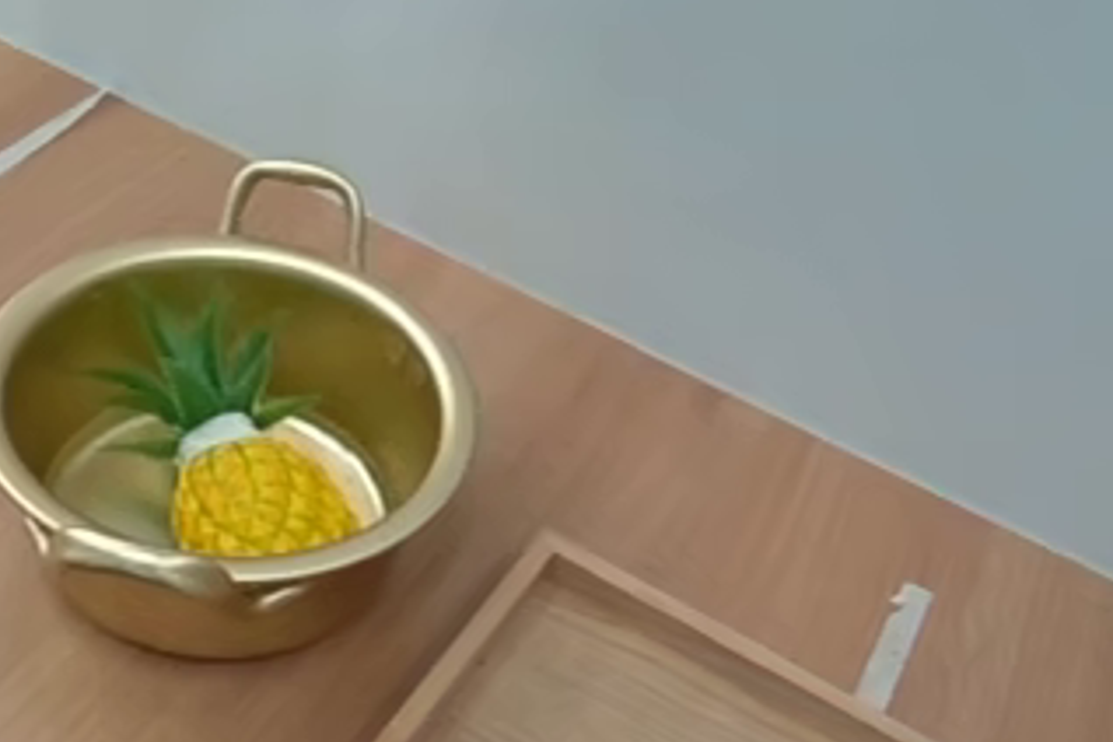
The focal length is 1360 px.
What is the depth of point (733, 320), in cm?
57.5
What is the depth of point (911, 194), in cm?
50.2
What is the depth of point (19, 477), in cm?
40.5
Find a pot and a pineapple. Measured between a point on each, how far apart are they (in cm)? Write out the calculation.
Pot: at (393, 421), depth: about 50.1 cm
Pineapple: at (253, 498), depth: about 43.8 cm
Difference across the image: about 5.3 cm
Depth difference = 50.1 - 43.8 = 6.3 cm
Straight-line distance = sqrt(difference across the image^2 + depth difference^2) = sqrt(5.3^2 + 6.3^2) = 8.2 cm
